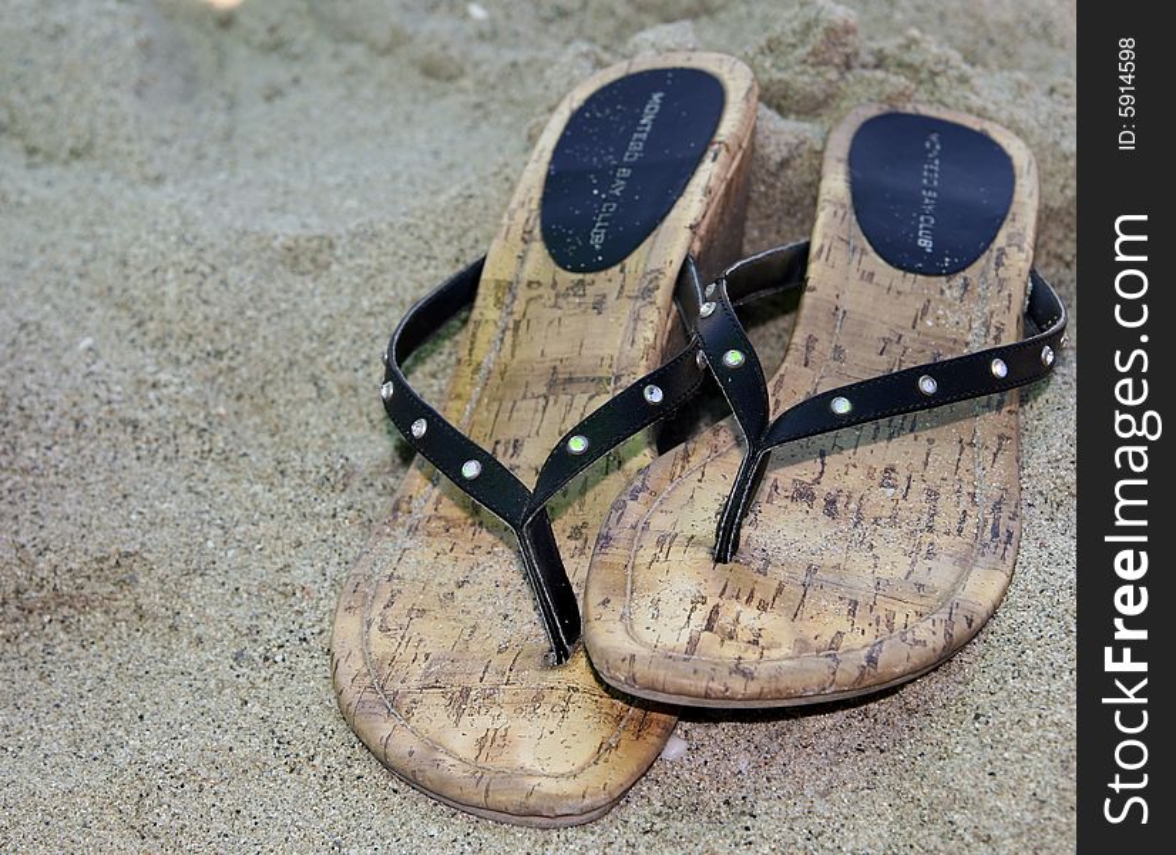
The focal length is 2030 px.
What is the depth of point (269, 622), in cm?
54.9
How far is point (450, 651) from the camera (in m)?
0.510
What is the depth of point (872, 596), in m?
0.493
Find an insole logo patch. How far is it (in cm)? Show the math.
Location: (625, 164)
Endpoints: (554, 260), (696, 69)
Size in pixels = √((696 - 554)² + (260 - 69)²) = 238 px
Real size ≈ 7.3 cm
Depth = focal length × real size / size in pixels = 2030 × 7.3 / 238 = 62.3 cm
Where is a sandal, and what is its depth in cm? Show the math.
Location: (503, 429)
Endpoints: (440, 800), (657, 59)
Size in pixels = √((657 - 440)² + (800 - 59)²) = 772 px
Real size ≈ 20.9 cm
Depth = focal length × real size / size in pixels = 2030 × 20.9 / 772 = 55.0 cm
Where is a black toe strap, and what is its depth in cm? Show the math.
Location: (557, 463)
Endpoints: (423, 298), (580, 629)
Size in pixels = √((580 - 423)² + (629 - 298)²) = 366 px
Real size ≈ 9.2 cm
Depth = focal length × real size / size in pixels = 2030 × 9.2 / 366 = 51.0 cm
